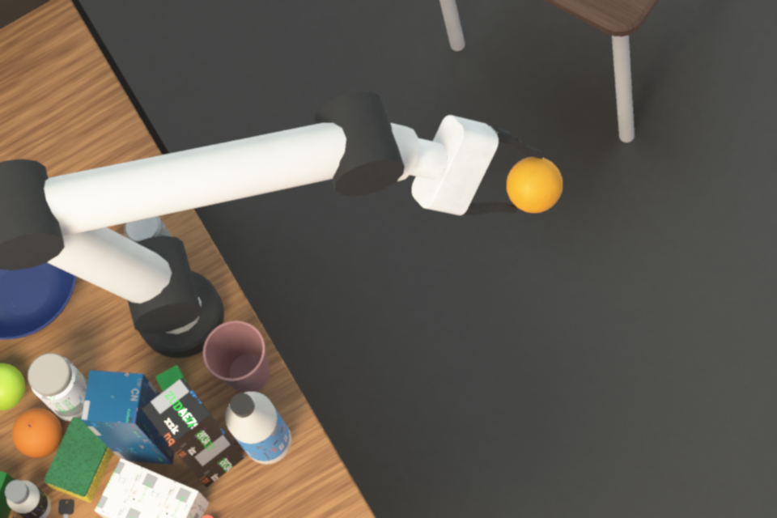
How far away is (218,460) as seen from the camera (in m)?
2.683

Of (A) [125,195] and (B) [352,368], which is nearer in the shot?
(A) [125,195]

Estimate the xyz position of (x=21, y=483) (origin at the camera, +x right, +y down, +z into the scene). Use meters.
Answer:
(-0.493, 0.302, 2.679)

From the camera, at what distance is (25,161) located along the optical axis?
2.386 meters

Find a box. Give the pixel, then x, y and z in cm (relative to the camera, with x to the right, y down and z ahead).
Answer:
(193, 432), at (-25.0, 22.2, 255.3)

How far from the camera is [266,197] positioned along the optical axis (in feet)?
12.418

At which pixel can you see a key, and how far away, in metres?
(66, 507), 2.750 metres

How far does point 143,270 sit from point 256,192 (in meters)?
0.204

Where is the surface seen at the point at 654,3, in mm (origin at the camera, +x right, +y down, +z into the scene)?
(442, -425, 3318)

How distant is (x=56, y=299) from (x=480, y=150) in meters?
0.668

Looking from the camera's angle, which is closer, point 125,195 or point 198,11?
point 125,195

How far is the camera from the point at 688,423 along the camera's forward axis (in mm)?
3516

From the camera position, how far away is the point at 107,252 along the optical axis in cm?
251.8

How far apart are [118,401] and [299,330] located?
3.668 ft

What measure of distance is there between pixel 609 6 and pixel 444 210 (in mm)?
792

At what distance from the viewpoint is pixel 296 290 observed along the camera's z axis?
3.709 m

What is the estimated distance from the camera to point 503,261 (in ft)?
12.049

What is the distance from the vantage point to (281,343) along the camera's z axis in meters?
3.676

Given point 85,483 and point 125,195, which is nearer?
point 125,195
